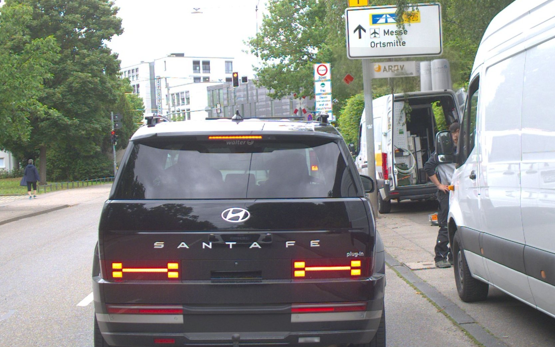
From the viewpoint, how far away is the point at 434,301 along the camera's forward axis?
11.4 meters

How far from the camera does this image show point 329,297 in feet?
21.8

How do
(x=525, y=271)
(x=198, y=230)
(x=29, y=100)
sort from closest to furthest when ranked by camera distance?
(x=198, y=230), (x=525, y=271), (x=29, y=100)

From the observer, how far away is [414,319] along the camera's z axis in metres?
10.3

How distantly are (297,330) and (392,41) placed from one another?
1789 cm

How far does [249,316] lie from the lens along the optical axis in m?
6.70

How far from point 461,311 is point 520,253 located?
2259mm

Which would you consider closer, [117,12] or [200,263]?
[200,263]

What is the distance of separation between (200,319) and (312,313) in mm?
660

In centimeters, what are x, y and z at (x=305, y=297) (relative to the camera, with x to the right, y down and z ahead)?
(16, 71, 662)

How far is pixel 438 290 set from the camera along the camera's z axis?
1218 centimetres

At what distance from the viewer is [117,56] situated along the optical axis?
199 ft

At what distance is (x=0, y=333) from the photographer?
9.60 m

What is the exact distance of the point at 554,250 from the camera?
734 centimetres

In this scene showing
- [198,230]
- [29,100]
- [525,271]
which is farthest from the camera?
[29,100]

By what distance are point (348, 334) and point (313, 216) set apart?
2.45 ft

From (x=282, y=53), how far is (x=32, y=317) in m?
53.5

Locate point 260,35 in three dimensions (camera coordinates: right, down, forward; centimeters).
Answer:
(-96, -769, 6429)

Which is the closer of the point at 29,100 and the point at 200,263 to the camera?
the point at 200,263

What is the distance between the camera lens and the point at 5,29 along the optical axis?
1452 inches

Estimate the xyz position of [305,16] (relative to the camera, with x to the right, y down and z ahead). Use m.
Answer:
(1.55, -8.68, 63.81)

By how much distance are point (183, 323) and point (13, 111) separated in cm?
3119
